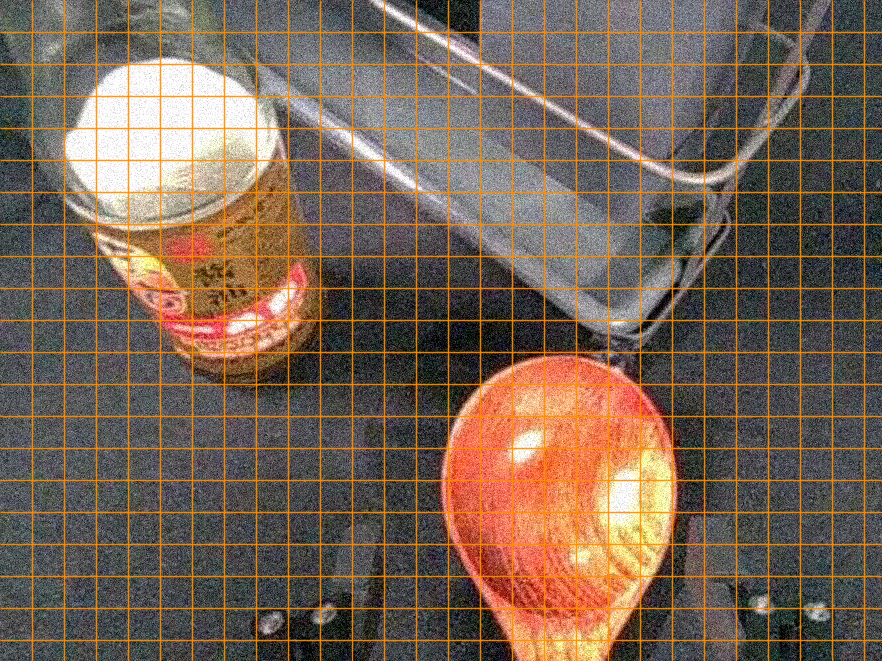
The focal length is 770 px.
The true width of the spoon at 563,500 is 59 mm.
